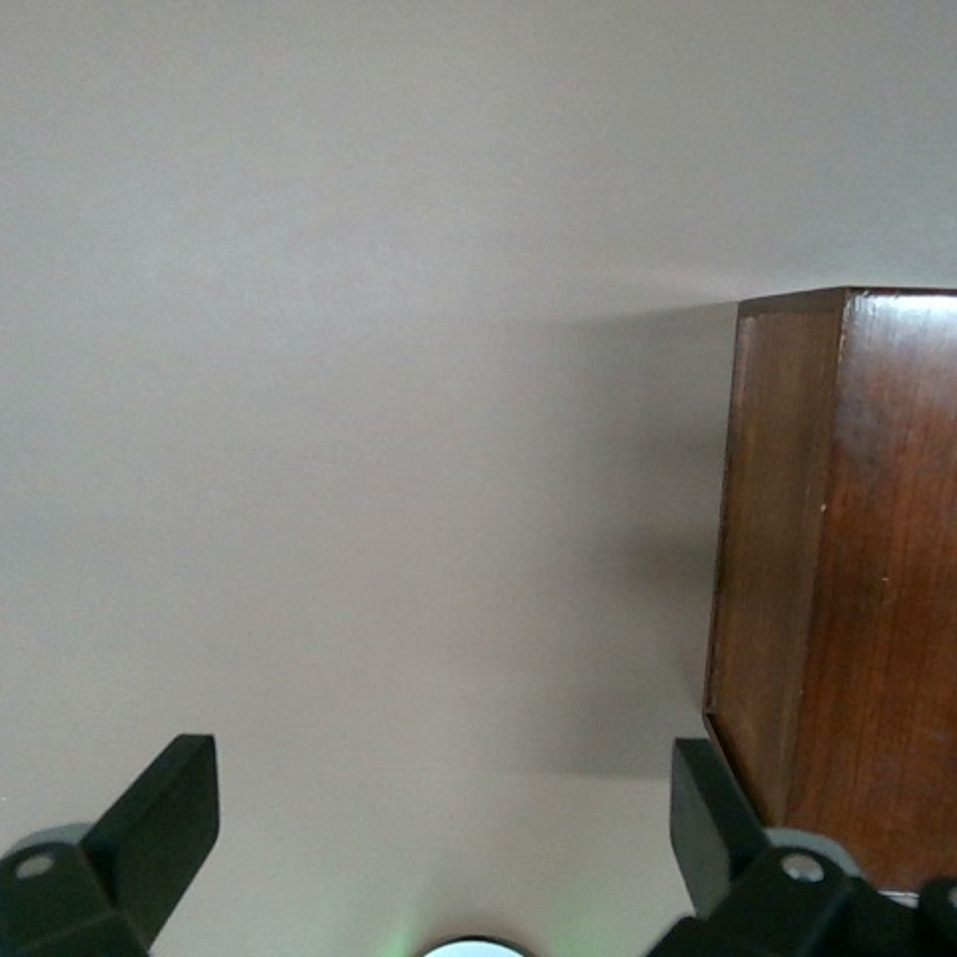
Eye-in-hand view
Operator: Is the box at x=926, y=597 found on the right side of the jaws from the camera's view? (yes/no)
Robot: yes
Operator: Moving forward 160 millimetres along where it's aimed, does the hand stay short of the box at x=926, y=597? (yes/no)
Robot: yes
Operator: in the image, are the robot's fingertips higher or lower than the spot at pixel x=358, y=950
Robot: higher
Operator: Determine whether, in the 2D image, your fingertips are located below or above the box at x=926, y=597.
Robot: below
